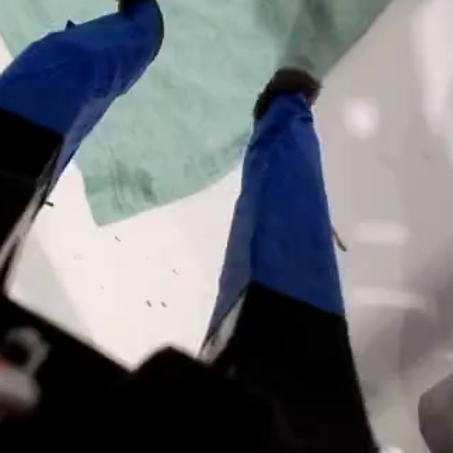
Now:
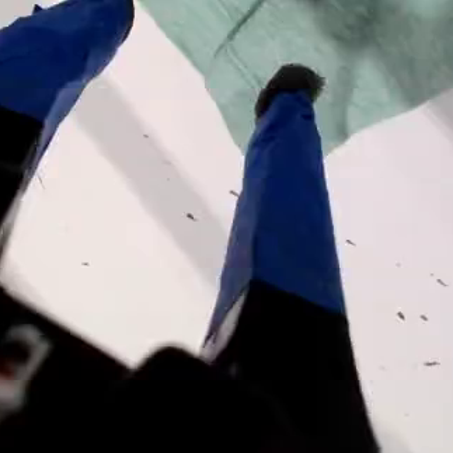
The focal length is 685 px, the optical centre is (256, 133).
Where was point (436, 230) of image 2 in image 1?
[173, 202]
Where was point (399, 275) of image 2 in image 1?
[148, 241]
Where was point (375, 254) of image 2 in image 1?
[133, 223]
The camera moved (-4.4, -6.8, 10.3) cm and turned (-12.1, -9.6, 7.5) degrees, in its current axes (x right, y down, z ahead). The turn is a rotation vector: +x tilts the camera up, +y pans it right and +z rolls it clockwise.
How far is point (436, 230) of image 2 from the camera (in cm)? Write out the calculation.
Same point in image 1: (173, 202)
Lens distortion: small
With the camera's turn undone = (173, 202) rotated by (12.1, 9.6, -7.5) degrees = (288, 60)
Shift in y = 60 - 230 = -170 px
Pixels from centre = 60 - 133 = -73 px
Depth = (focal length * move down - pixels from centre * move ahead) / shift = (685 * (-6.8) - (-73) * 10.3) / (-170) = (-4658 - (-751.9)) / (-170) = -3906.1 / (-170) = 23.0 cm
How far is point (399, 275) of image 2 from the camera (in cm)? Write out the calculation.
Same point in image 1: (148, 241)
Lens distortion: small
With the camera's turn undone = (148, 241) rotated by (12.1, 9.6, -7.5) degrees = (270, 101)
Shift in y = 101 - 275 = -174 px
Pixels from centre = 101 - 133 = -32 px
Depth = (focal length * move down - pixels from centre * move ahead) / shift = (685 * (-6.8) - (-32) * 10.3) / (-174) = (-4658 - (-329.6)) / (-174) = -4328.4 / (-174) = 24.9 cm
